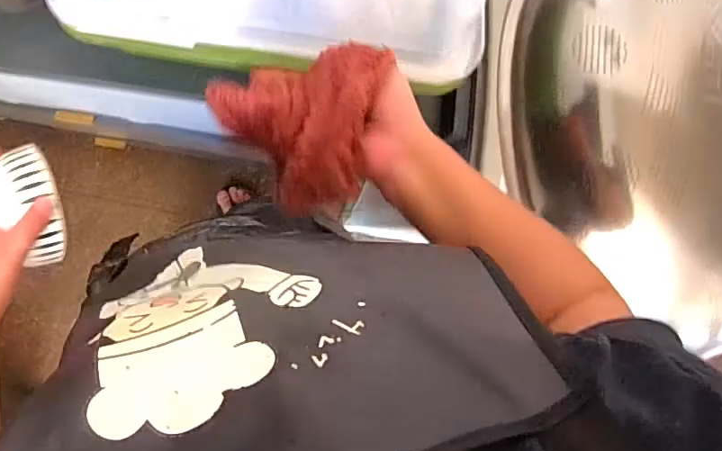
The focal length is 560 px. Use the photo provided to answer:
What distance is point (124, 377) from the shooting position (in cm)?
23.6

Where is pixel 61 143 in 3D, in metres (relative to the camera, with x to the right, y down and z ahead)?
(-0.842, -0.228, 1.396)

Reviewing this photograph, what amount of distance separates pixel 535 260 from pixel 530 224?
3.7 centimetres

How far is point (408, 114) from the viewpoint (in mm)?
451

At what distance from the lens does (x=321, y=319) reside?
9.97 inches

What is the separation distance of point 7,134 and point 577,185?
4.792 feet

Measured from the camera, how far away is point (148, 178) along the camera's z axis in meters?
1.46

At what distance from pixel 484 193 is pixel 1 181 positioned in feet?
1.35

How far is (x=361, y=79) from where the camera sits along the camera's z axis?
434mm

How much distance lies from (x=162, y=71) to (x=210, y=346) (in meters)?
0.65

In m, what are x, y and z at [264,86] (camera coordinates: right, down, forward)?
(-0.084, -0.123, 0.478)

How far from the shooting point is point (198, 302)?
0.28 meters

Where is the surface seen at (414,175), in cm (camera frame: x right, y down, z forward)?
(4.3, -3.8, 44.2)

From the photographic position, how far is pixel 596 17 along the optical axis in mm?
596

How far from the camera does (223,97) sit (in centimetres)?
48.7

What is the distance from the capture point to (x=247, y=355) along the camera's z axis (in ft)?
0.80

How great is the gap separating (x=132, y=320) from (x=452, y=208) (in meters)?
0.26
